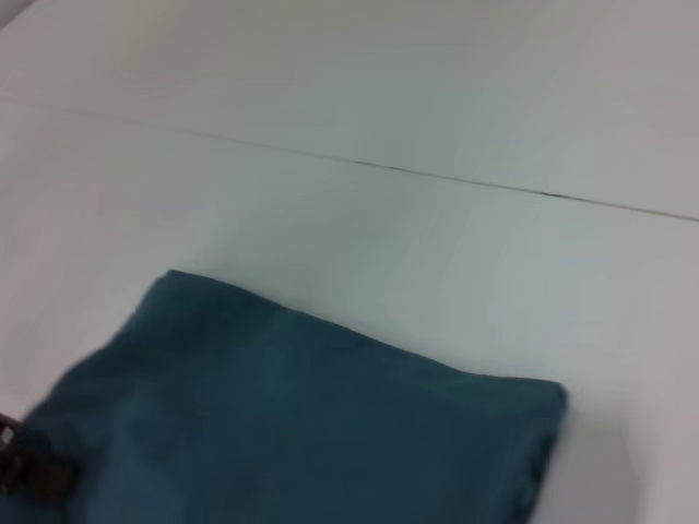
the surface at x=257, y=18 depth from viewpoint: 67 centimeters
lens-to-surface at x=341, y=262 distance: 42 centimeters
viewer distance to the surface at x=111, y=39: 72 centimeters
lens-to-surface at x=19, y=449 distance: 38 centimeters
measured depth of the surface at x=423, y=367: 35 centimeters
the surface at x=315, y=467 depth from viewpoint: 33 centimeters
